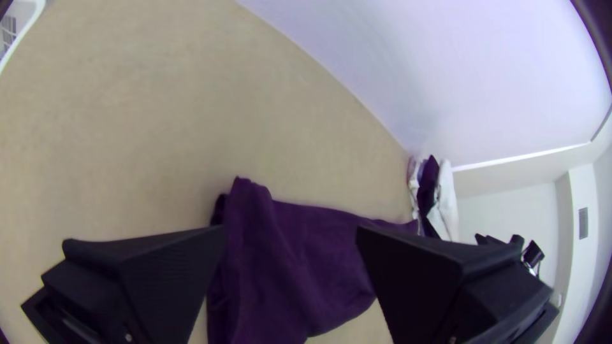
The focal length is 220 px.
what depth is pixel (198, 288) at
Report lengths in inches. Looks like 3.0 inches.
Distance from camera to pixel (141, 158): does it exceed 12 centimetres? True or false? True
